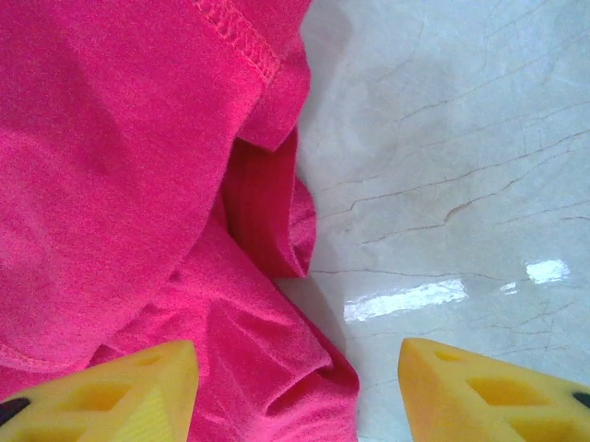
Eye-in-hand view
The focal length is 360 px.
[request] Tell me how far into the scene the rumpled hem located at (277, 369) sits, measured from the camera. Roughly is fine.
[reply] 5 inches
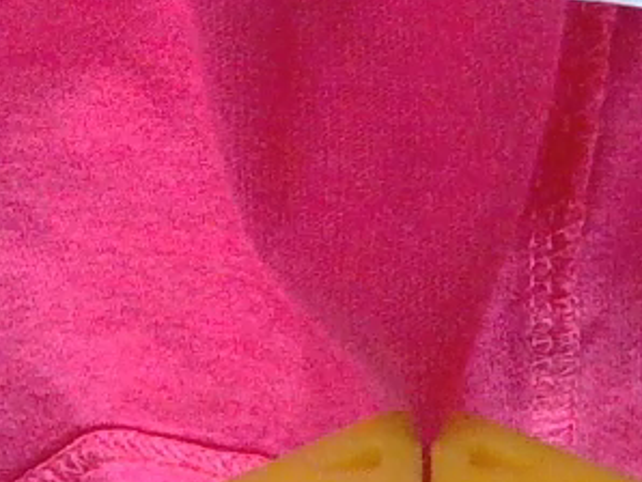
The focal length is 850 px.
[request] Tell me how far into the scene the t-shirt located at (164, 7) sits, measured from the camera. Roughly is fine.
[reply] 4 inches
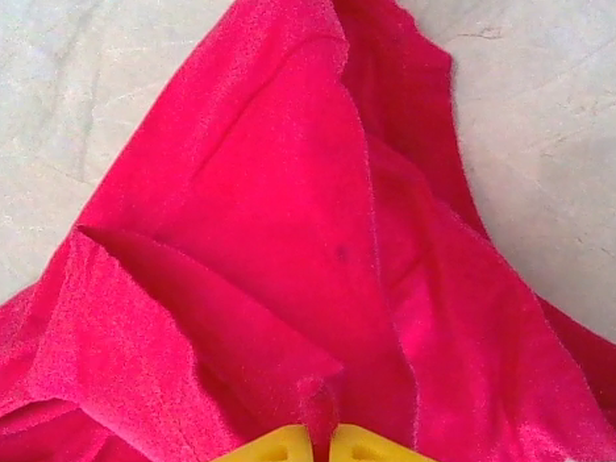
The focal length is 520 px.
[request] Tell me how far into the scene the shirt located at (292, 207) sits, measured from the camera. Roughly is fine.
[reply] 8 inches
